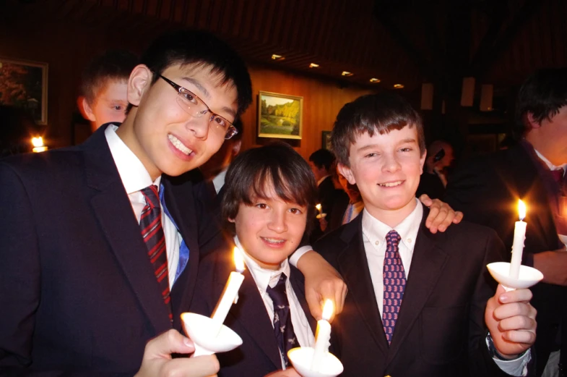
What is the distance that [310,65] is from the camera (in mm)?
7684

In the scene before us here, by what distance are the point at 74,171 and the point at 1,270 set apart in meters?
0.38

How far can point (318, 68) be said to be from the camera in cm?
796

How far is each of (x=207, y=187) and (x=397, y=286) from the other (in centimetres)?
124

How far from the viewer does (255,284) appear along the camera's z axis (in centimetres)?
176

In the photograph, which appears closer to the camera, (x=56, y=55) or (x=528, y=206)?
(x=528, y=206)

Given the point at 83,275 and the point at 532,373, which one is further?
the point at 532,373

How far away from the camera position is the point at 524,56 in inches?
295

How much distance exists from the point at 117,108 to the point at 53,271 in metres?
1.51

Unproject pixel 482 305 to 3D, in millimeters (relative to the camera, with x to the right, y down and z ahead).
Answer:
(873, 512, 1717)

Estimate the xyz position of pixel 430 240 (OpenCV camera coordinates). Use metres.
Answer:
(0.69, 0.24, 1.82)

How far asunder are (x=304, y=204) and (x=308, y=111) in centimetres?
701

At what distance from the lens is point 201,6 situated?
5.30 metres

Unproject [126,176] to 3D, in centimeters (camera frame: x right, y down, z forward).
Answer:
(-59, -5, 146)

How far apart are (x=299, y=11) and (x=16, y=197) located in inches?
240

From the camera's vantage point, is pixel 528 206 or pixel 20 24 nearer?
pixel 528 206

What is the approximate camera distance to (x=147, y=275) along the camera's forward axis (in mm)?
1275

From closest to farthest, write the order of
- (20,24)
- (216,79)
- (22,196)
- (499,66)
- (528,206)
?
(22,196), (216,79), (528,206), (20,24), (499,66)

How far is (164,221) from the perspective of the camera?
1.64 meters

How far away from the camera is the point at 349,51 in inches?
292

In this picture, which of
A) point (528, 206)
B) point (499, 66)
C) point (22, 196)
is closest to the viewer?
point (22, 196)

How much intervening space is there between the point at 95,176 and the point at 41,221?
0.24m

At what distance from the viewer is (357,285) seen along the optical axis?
181 centimetres
